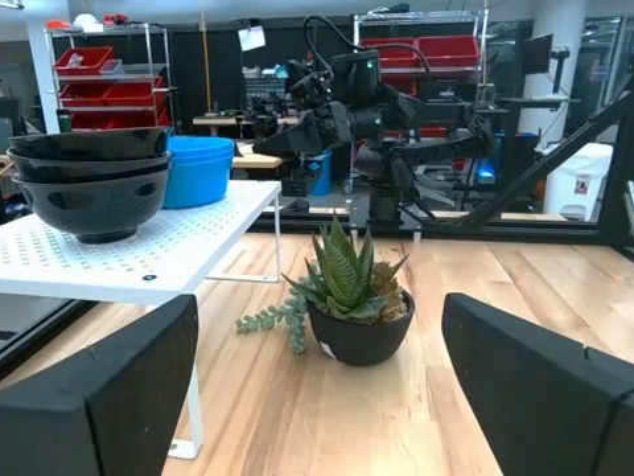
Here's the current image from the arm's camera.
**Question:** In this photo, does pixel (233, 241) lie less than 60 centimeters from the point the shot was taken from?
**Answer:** yes

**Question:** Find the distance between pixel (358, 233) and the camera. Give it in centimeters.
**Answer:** 78 centimeters

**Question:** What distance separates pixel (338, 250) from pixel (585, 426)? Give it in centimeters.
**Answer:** 31 centimeters

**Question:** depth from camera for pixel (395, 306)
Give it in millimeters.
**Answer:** 390 millimeters

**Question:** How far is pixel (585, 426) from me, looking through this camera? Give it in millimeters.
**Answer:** 66 millimeters

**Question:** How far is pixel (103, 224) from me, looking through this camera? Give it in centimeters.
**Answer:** 30 centimeters

